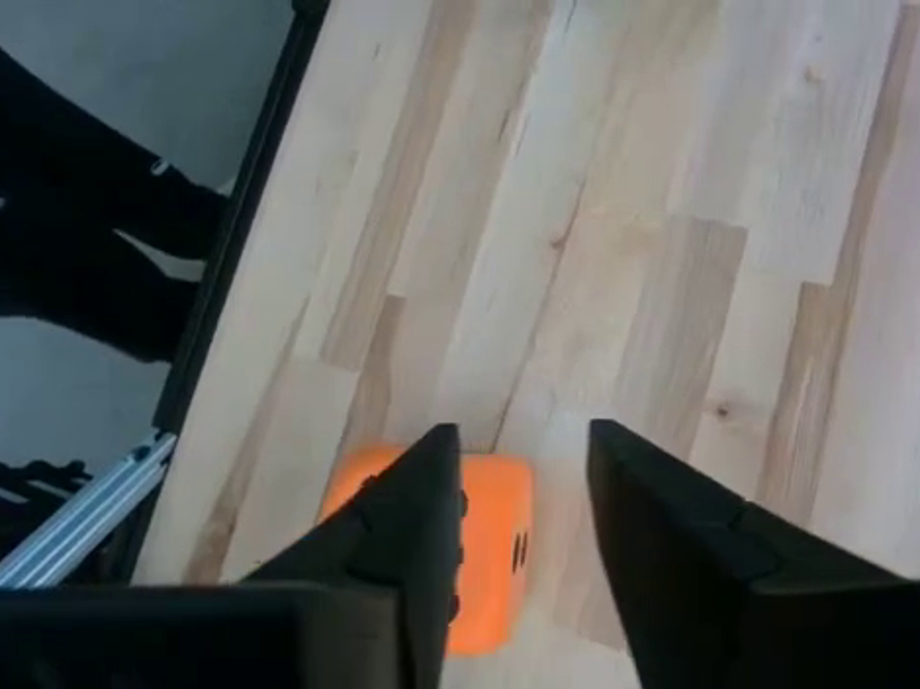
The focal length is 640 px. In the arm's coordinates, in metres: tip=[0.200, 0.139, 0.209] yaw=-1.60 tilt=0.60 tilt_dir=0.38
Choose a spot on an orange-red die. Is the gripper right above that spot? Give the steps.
Orange-red die: pixel (484, 558)
Spot straight below the gripper: (614, 465)
Error right in the picture ≈ -0.046 m
Error up in the picture ≈ -0.036 m
Picture right, in the arm's axes = (cos(yaw), sin(yaw)) = (cos(-1.60), sin(-1.60)) = (-0.029, -1.000)
Picture up, in the arm's axes = (-sin(yaw), cos(yaw)) = (1.000, -0.029)
Move = error right × picture right + error up × picture up = -0.046 × (-0.029, -1.000) + (-0.036) × (1.000, -0.029) = (-0.035, 0.047) m
Goal = tip + move = (0.200, 0.139) + (-0.035, 0.047) = (0.165, 0.186) m
Distance to move = √((-0.035)² + 0.047²) = 0.059 m
Lined up (within 0.02 m)? 0.059 ≥ 0.02, so no
